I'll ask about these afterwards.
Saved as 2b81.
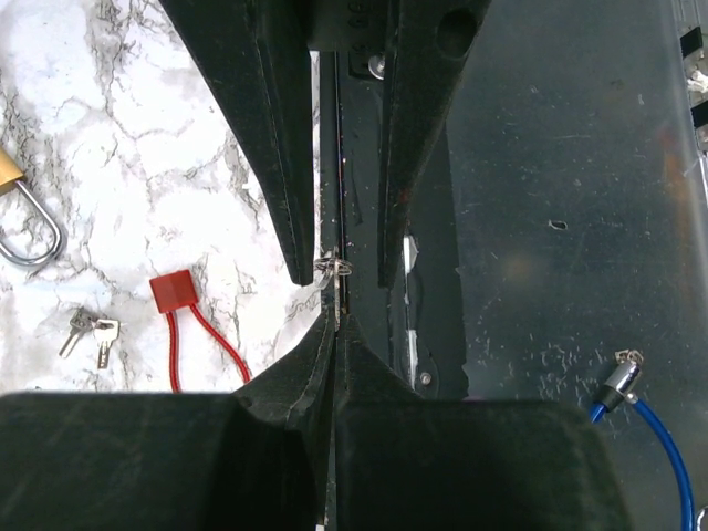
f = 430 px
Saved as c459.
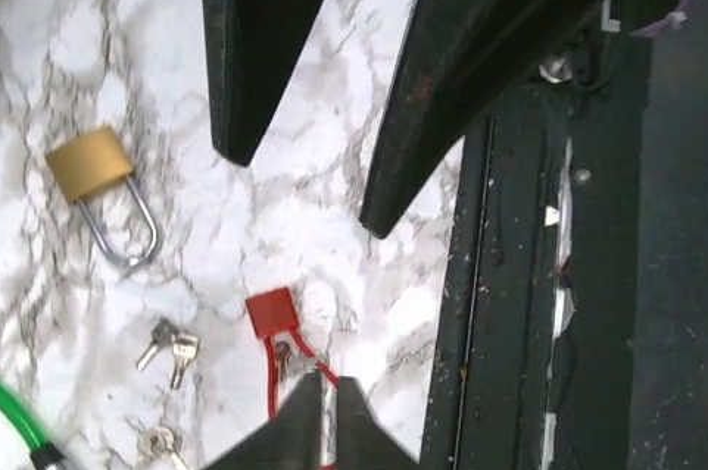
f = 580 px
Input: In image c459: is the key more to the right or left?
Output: Left
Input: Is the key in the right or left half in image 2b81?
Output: Left
